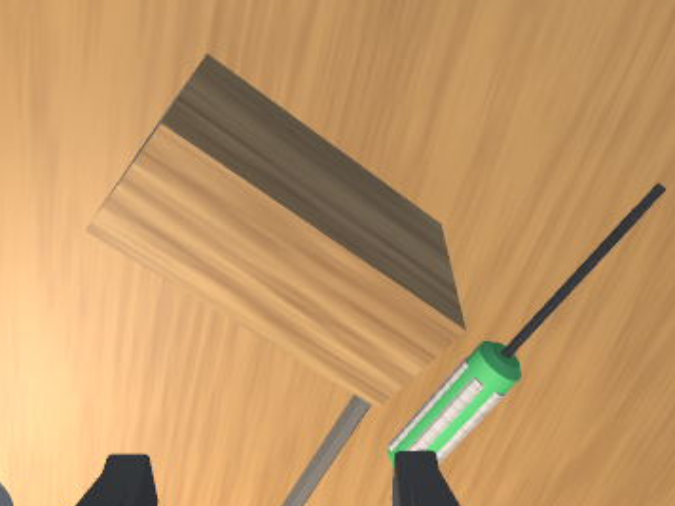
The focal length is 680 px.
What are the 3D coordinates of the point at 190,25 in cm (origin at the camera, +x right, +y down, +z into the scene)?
(-4.2, -6.5, 19.1)

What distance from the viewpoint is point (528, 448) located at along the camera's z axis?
0.917 feet

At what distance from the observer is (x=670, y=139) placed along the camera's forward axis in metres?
0.207

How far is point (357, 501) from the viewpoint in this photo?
0.298 m

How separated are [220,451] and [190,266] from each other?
0.458 feet

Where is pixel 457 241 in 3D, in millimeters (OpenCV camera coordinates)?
(40, -4, 228)

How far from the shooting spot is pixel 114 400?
0.270 m

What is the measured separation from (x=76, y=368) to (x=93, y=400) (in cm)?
1.7

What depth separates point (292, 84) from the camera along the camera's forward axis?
20.0 centimetres

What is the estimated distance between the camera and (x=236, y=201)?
15.9cm

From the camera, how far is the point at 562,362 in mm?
255

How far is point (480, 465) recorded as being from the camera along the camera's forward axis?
11.23 inches

